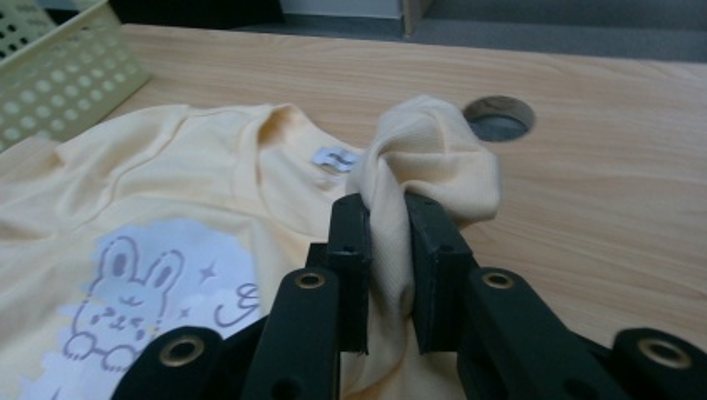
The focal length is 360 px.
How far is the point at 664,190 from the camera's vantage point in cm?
19.5

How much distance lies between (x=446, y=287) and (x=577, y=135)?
0.205 meters

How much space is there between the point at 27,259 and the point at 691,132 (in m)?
0.429

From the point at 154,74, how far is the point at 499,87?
14.02 inches

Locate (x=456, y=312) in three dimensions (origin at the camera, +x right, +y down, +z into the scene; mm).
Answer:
(22, 24, 78)

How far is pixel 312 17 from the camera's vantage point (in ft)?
4.881

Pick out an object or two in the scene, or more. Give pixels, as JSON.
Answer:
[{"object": "bunched sleeve", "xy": [434, 157]}]

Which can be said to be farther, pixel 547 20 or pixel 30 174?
pixel 547 20

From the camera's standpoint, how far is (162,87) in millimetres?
374

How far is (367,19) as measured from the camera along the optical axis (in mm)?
1413

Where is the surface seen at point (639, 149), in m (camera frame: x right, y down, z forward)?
(0.171, -0.030, 0.214)

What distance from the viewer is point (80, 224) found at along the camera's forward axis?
0.876ft

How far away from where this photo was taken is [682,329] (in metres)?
0.154

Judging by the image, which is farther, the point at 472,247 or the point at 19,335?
the point at 19,335

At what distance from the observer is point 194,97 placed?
0.349 meters

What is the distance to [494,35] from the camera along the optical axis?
1.273 m

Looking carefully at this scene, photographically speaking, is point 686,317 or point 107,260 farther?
point 107,260

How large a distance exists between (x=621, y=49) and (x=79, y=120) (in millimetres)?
1380
